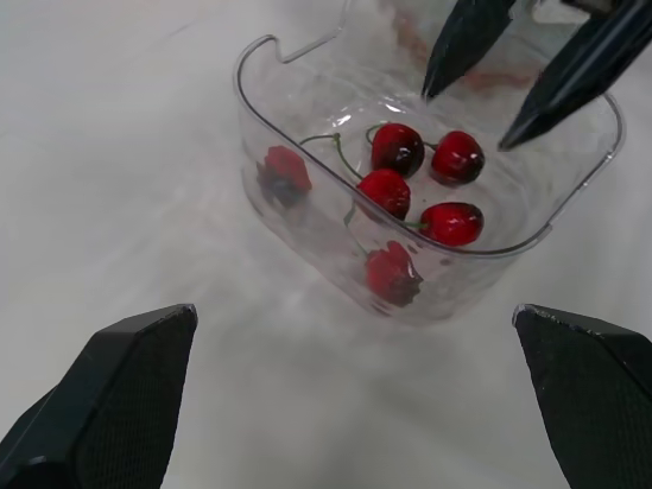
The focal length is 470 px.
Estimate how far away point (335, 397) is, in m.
0.211
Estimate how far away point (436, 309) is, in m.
0.240
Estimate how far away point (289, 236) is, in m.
0.253
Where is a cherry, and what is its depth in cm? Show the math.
Pixel: (453, 224)
Edges: (421, 222), (483, 226)
Apparent size = sqrt((483 - 421)**2 + (226 - 222)**2) = 62 px
Physical size ~ 3.3 cm
Distance = focal length * physical size / apparent size = 470 * 3.3 / 62 = 25.0 cm
